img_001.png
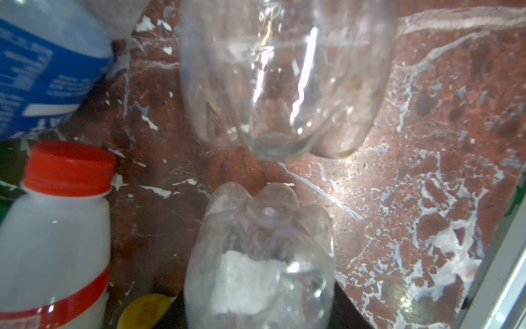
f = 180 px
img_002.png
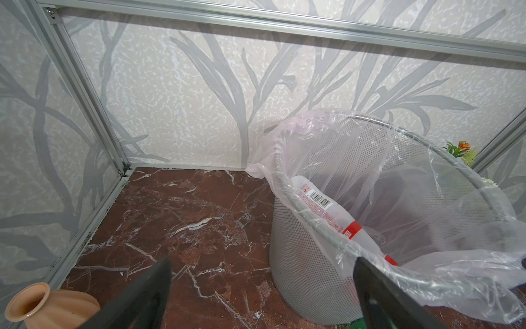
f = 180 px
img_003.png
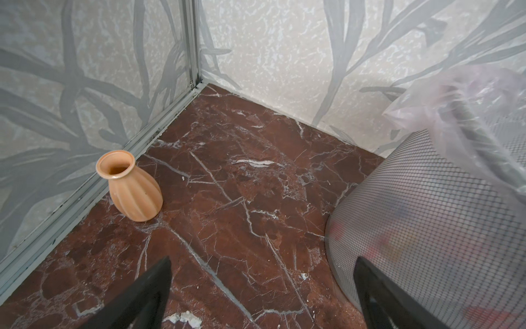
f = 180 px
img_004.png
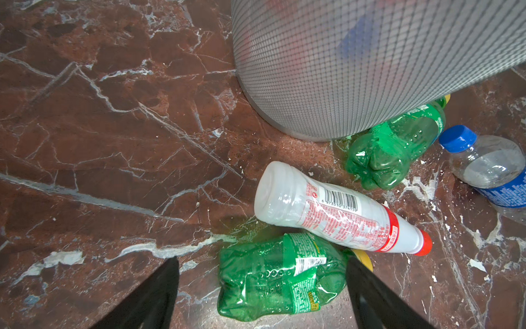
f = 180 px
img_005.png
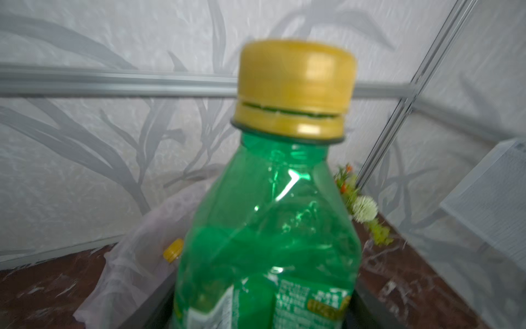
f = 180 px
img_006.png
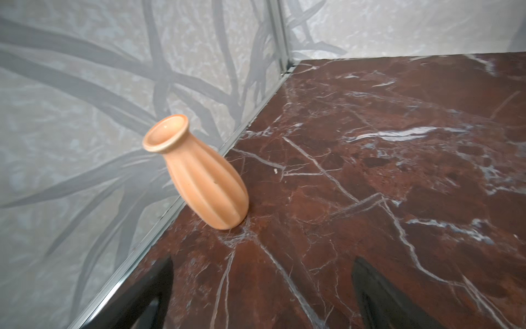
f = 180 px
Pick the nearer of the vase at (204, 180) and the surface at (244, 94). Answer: The vase at (204, 180).
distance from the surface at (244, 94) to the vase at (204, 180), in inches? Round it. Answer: 12 in.
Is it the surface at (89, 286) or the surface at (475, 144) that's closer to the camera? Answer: The surface at (475, 144).
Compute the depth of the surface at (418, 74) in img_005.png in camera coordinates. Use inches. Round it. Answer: 22 in.
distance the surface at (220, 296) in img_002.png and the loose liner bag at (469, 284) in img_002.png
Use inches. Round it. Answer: 14 in.
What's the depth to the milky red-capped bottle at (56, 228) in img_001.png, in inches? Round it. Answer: 3 in.
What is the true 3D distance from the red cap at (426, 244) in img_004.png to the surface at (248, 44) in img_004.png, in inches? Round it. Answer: 11 in.
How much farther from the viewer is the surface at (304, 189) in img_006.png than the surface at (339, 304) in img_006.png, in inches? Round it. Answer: 3 in.
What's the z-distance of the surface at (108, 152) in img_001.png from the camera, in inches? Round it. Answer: 4 in.
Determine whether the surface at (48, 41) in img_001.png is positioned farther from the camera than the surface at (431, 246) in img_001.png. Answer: Nope.
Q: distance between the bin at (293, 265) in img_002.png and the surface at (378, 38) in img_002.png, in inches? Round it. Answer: 18 in.
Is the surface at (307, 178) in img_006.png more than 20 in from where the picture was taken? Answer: Nope.
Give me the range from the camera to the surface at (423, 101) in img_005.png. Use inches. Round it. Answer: 22 in.
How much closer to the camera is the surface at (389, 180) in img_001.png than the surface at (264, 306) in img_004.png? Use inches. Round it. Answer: 2 in.
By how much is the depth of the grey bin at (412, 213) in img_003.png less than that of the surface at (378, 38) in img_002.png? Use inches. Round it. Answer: 8 in.
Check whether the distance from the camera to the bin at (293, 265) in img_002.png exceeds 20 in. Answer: Nope.
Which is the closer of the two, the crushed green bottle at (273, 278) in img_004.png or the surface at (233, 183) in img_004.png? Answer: The crushed green bottle at (273, 278) in img_004.png.
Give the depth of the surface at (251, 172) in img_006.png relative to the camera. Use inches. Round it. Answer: 10 in.
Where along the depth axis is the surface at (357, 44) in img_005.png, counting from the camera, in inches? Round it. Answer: 18 in.
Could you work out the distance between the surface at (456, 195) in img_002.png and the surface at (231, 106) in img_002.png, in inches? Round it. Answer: 18 in.
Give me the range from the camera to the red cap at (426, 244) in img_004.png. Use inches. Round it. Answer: 8 in.
